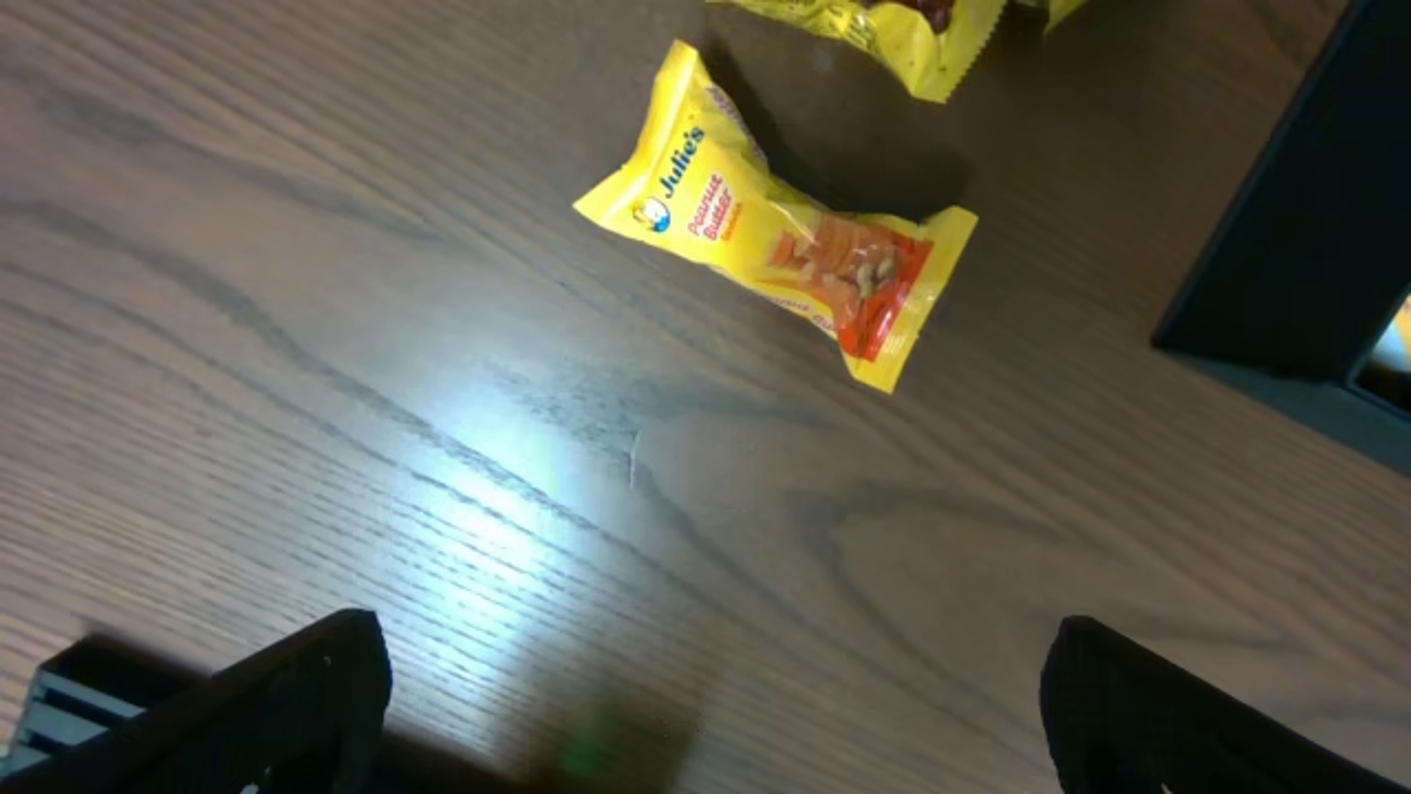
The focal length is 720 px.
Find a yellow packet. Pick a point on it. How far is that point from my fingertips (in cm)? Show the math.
Where the fingertips would meet: pixel (703, 652), depth: about 9.5 cm
Yellow packet: pixel (854, 272), depth: about 22.3 cm
Ahead = object depth - fingertip depth = 22.3 - 9.5 = 12.8 cm
Right of the fingertips: about 4.6 cm
Down from the fingertips: about -7.3 cm
Total distance = sqrt(ahead^2 + right^2 + down^2) = sqrt(12.8^2 + 4.6^2 + (-7.3)^2) = 15.4 cm
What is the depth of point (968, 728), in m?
0.29
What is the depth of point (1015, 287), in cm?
26.1
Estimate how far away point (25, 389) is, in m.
0.26
